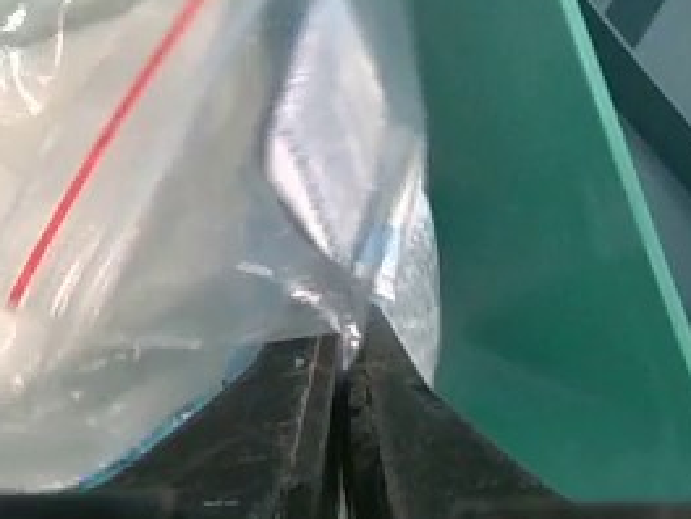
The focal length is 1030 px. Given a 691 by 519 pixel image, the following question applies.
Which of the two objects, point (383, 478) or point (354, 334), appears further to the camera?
point (354, 334)

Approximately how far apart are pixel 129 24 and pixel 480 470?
0.13 metres

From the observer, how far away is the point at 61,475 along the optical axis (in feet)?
0.66

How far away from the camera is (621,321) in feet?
0.61

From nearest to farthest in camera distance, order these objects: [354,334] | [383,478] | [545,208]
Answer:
1. [383,478]
2. [354,334]
3. [545,208]

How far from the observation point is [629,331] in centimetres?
18.7

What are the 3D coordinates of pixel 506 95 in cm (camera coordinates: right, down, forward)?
(2.8, -2.9, 17.9)

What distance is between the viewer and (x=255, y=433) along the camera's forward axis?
9.2 cm

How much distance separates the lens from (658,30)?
1.104ft

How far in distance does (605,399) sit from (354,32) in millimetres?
90

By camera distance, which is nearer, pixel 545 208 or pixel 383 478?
pixel 383 478

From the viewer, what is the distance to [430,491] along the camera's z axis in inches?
3.12

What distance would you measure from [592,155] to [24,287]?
0.339 feet

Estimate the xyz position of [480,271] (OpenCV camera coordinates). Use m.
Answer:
(0.028, 0.002, 0.215)

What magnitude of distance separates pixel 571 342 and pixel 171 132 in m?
0.09

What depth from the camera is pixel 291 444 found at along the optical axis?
9.0cm

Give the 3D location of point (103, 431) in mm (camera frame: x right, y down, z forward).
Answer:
(-47, 33, 201)

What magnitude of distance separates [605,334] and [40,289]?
0.342ft

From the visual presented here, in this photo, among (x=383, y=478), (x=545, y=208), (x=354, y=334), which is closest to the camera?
(x=383, y=478)

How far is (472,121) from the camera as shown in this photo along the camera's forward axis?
19.0cm

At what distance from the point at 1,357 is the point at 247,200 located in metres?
0.07

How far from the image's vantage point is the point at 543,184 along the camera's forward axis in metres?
0.18

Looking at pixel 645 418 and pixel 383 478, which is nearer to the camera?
pixel 383 478
